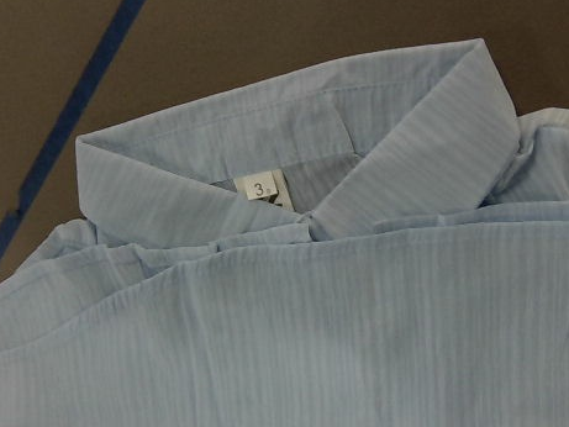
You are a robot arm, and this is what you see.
Along the viewing direction, how far away is pixel column 501, row 42? Around 24.0 centimetres.
So how far away from us is pixel column 143, row 289 in this picture? 30.6 centimetres or so.
What is the distance between the camera and pixel column 138, row 6? It's 27.9 centimetres away.
ok so pixel column 24, row 256 and pixel column 496, row 410, which one is further away from the camera in this shot The farther one is pixel column 24, row 256.
Find the distance between pixel column 427, row 338 and the camera. Maybe 27.1 centimetres.
